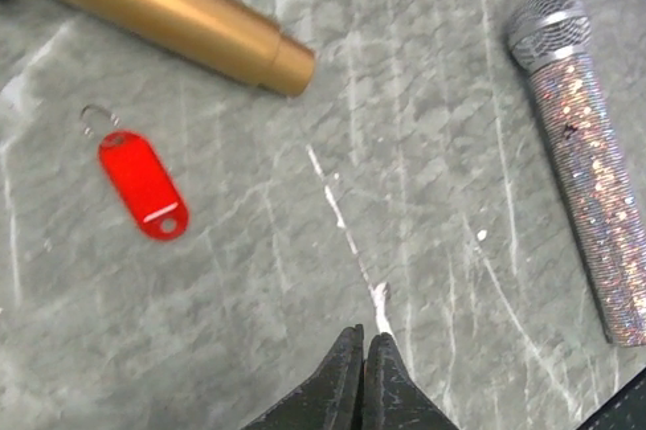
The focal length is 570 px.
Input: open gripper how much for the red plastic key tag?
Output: About 2.2 cm across.
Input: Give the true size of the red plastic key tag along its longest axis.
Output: Approximately 5.0 cm.
